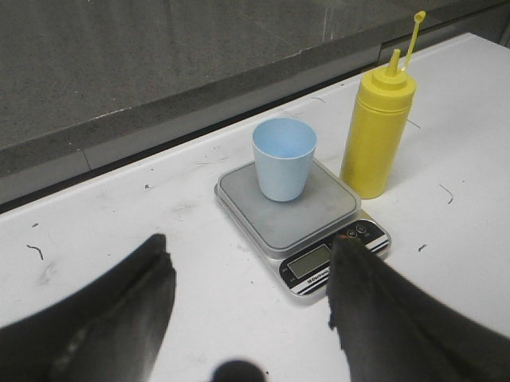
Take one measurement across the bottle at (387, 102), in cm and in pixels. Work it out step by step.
Real size ≈ 6.1 cm
Edge pixels: (357, 94), (409, 109)
Size in pixels = √((409 - 357)² + (109 - 94)²) = 54 px
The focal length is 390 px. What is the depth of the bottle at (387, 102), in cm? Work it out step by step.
Depth = focal length · real size / size in pixels = 390 · 6.1 / 54 = 44.1 cm
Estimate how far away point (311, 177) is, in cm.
51.4
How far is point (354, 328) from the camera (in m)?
0.098
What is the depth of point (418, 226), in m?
0.503
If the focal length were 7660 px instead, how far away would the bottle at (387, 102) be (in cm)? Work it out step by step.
Depth = focal length · real size / size in pixels = 7660 · 6.1 / 54 = 865.3 cm
